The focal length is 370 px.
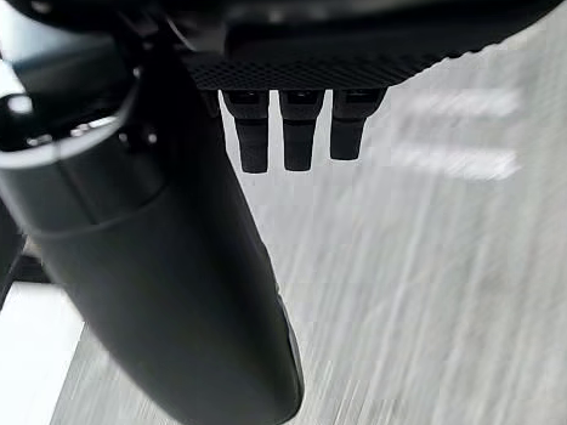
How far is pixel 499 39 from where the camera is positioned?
59 mm

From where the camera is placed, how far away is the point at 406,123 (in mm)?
749

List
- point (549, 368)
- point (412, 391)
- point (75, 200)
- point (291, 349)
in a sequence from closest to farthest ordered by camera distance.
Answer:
point (75, 200), point (291, 349), point (549, 368), point (412, 391)

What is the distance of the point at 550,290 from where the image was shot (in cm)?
53.8

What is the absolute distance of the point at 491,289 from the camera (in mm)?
589

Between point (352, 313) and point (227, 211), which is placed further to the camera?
point (352, 313)

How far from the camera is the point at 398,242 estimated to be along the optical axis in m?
0.705

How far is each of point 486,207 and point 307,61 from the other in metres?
0.648

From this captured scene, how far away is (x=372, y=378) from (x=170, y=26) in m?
0.733

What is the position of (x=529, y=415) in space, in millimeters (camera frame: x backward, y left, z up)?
(-525, -342, -281)

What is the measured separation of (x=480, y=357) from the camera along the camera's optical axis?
1.904 ft

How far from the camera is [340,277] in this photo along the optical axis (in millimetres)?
770

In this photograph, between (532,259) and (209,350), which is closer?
(209,350)

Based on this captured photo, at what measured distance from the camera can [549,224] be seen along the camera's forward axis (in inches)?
21.84

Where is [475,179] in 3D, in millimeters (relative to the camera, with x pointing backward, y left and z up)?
(-638, -333, 59)

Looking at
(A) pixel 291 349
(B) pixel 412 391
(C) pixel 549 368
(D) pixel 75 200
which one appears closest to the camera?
(D) pixel 75 200

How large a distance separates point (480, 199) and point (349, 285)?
11.56 inches

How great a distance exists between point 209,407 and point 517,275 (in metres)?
0.619

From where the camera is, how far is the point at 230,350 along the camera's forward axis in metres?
0.070

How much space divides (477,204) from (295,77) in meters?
0.644

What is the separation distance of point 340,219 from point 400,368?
1.001ft

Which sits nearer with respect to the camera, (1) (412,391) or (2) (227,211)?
(2) (227,211)

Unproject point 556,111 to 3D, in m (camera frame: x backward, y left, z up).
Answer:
(-0.578, -0.437, 0.163)
